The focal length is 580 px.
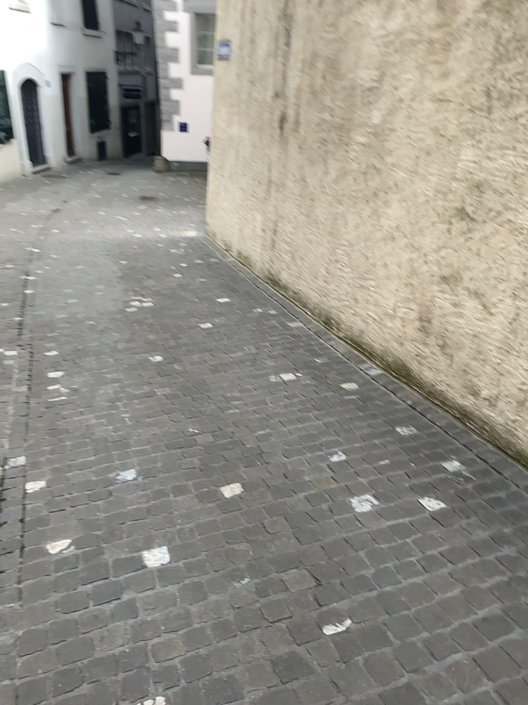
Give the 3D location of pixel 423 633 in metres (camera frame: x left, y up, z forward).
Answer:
(-0.49, -0.88, 1.79)

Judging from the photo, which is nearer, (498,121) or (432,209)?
(498,121)

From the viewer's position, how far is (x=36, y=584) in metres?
2.06

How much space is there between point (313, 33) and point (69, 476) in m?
3.74

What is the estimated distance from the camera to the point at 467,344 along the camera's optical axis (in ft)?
9.50

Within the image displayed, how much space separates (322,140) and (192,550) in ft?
11.0

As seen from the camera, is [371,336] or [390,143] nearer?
[390,143]

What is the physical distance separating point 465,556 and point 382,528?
12.5 inches

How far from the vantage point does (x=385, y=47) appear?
3.47 metres

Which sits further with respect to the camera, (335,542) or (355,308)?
(355,308)

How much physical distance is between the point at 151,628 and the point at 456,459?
159cm

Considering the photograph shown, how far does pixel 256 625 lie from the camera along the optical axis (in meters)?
1.85

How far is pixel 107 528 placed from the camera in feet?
7.71

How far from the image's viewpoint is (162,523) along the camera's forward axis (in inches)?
93.5

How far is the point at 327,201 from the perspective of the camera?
4.44 metres

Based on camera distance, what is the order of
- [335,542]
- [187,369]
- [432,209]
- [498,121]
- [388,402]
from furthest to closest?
[187,369] > [388,402] > [432,209] > [498,121] > [335,542]

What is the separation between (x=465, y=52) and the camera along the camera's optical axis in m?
2.77

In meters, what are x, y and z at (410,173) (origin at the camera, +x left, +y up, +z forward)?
(-0.83, 0.97, 3.31)

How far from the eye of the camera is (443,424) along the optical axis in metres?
3.08

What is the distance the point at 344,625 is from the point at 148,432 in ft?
5.33

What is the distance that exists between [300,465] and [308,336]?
1.96 meters

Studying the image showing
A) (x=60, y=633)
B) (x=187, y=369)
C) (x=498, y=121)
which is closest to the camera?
(x=60, y=633)

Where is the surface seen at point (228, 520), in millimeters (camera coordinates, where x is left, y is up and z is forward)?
(141, -715, 2377)
